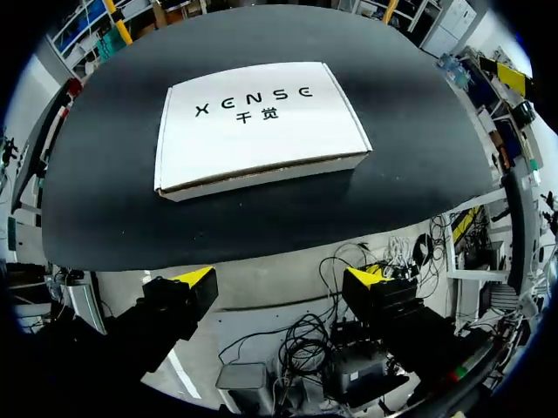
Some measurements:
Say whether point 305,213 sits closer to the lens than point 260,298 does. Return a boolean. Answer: True
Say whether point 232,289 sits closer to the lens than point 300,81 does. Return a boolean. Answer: False
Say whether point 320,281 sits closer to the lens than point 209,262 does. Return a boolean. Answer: False
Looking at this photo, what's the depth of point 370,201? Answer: Looks like 18.3 cm.
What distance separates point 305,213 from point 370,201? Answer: They're about 7.5 cm apart.
